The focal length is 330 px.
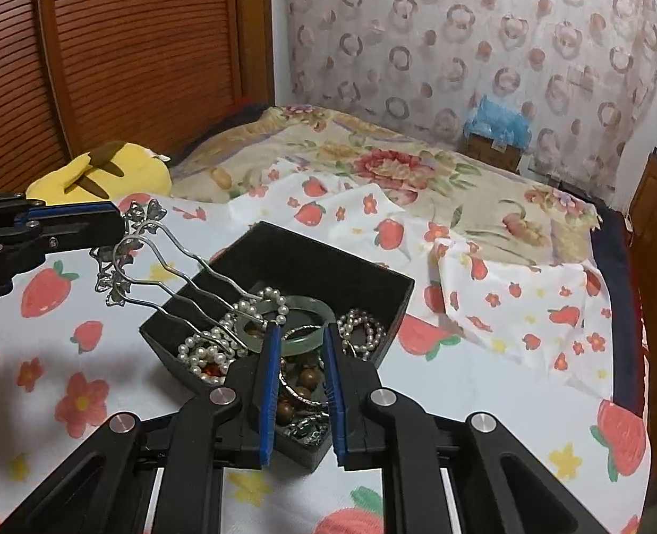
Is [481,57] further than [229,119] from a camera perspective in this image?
Yes

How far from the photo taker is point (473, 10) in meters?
1.212

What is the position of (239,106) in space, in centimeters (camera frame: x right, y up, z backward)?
(-35.1, 65.0, -117.9)

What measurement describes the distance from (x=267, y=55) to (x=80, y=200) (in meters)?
1.821

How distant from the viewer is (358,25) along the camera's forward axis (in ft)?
5.100

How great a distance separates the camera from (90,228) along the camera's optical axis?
0.122m

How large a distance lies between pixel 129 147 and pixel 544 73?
190.7 centimetres

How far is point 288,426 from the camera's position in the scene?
18.4cm

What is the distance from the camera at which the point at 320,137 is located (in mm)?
1147

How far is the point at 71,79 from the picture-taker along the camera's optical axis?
0.543 metres

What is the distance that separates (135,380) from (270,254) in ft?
0.481

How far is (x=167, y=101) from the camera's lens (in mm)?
868

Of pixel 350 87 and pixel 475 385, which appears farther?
pixel 350 87

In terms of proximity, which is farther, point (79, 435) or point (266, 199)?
point (266, 199)

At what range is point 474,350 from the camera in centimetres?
23.4

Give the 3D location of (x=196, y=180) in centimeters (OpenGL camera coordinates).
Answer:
(-35.8, 23.4, -81.8)

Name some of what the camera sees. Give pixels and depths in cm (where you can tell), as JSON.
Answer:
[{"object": "silver hairpin", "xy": [154, 256]}, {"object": "slatted wooden door", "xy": [90, 27], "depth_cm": 50.5}, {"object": "green bangle", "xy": [303, 320]}, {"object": "black open box", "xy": [387, 285], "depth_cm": 21.9}, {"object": "yellow plush toy", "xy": [107, 166], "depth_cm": 56.2}]

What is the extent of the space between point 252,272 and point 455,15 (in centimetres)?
185.5
